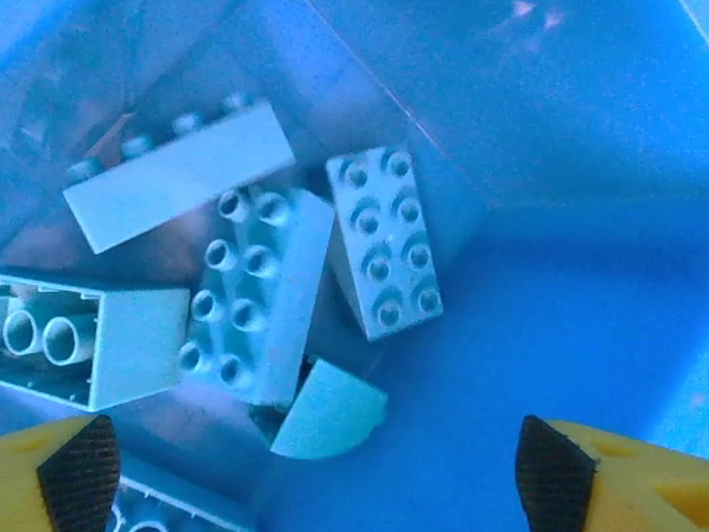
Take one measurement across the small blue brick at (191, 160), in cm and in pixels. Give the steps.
Actual size ~ 6.2 cm
Endpoints: (74, 215), (277, 121)
Apparent size = sqrt((277 - 74)**2 + (215 - 121)**2) = 224 px
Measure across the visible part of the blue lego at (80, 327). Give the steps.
Actual size ~ 3.3 cm
Endpoints: (71, 404), (86, 282)
Apparent size = sqrt((86 - 71)**2 + (404 - 282)**2) = 123 px
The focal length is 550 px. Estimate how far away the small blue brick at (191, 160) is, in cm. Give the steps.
Distance from the camera = focal length * actual size / apparent size = 550 * 6.2 / 224 = 15.2 cm
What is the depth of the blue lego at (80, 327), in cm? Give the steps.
Distance from the camera = focal length * actual size / apparent size = 550 * 3.3 / 123 = 14.8 cm
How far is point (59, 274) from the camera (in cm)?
16.9
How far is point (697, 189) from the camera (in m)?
0.140
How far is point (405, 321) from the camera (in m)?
0.190
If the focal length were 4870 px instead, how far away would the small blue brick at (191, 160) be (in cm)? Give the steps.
Distance from the camera = focal length * actual size / apparent size = 4870 * 6.2 / 224 = 134.8 cm
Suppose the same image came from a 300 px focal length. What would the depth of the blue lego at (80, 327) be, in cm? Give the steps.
Distance from the camera = focal length * actual size / apparent size = 300 * 3.3 / 123 = 8.0 cm
